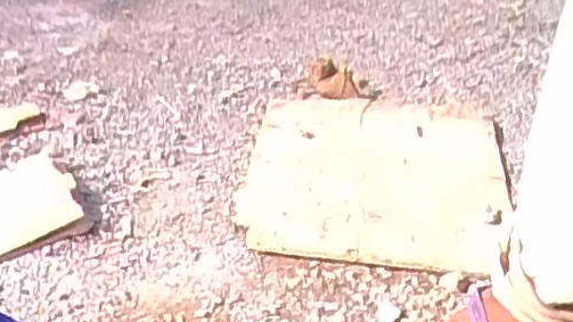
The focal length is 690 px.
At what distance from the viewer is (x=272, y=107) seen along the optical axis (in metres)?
1.221

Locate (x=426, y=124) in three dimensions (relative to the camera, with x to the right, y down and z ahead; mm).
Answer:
(230, -60, 1149)

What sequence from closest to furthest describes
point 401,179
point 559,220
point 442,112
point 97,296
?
point 559,220 < point 97,296 < point 401,179 < point 442,112

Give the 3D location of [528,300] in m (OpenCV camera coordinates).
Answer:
(0.219, 0.127, 0.637)

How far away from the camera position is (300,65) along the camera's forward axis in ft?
4.620

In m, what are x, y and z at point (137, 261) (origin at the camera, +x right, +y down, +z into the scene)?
(-0.181, 0.122, 0.830)

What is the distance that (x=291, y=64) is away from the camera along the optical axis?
139.6cm

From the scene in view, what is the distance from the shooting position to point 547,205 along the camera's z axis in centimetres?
62.7

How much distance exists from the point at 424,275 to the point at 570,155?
29.3 centimetres

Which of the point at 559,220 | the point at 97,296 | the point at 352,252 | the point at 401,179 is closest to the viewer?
the point at 559,220

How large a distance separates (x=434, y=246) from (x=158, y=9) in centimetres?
90.3

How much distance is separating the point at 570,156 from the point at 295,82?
2.566 feet

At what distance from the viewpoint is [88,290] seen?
778 mm

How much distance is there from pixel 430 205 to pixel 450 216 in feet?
0.119

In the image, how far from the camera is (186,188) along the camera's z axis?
987 mm

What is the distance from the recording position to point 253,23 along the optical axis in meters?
1.720

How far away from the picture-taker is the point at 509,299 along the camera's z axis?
657 millimetres

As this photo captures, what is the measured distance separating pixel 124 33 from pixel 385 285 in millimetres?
790

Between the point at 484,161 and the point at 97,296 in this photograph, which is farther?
the point at 484,161

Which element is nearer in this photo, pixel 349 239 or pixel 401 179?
pixel 349 239

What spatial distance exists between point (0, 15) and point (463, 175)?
2.685 ft

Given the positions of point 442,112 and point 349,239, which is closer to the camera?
point 349,239

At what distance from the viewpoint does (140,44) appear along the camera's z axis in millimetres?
1363
